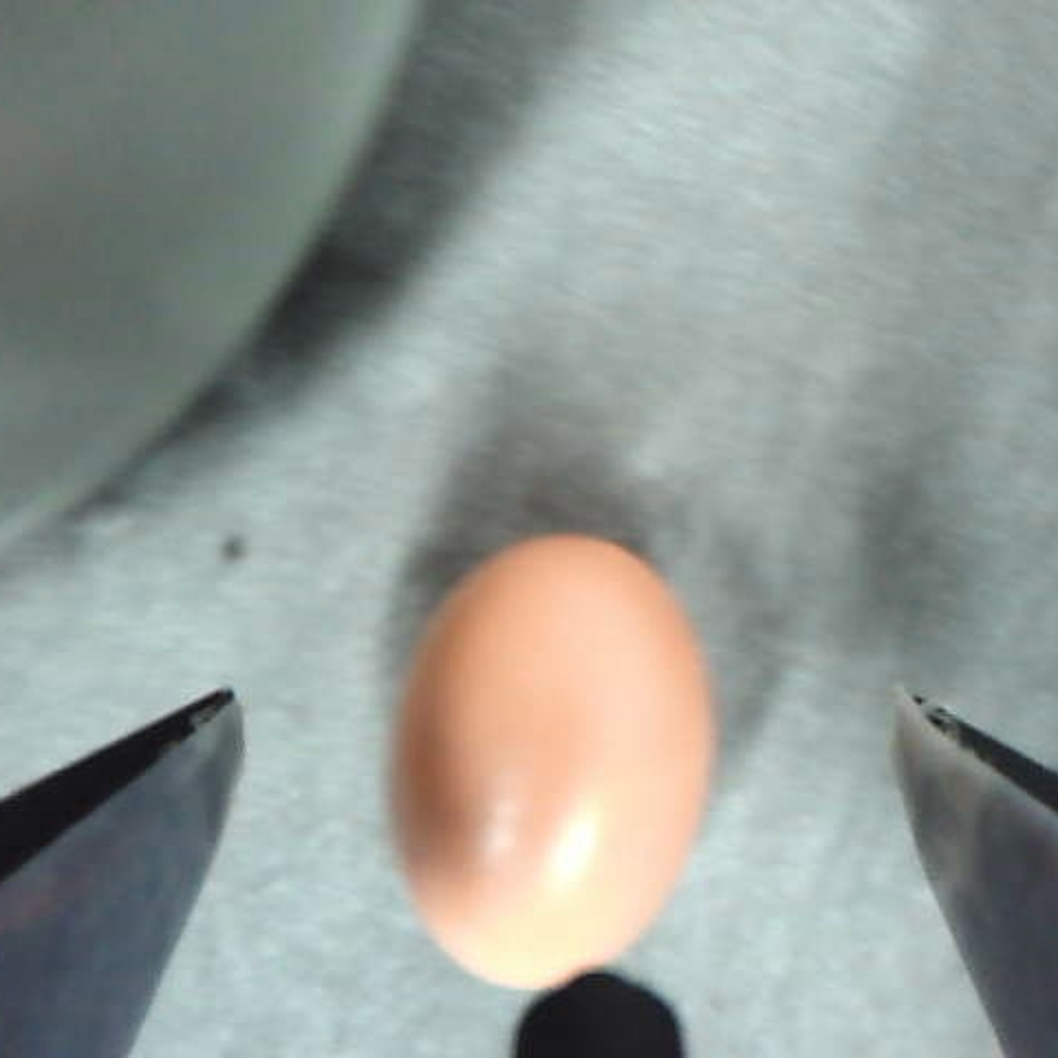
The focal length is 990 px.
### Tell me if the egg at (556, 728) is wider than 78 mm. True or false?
False.

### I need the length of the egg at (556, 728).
~5.9 cm.

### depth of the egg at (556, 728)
~12.0 cm.

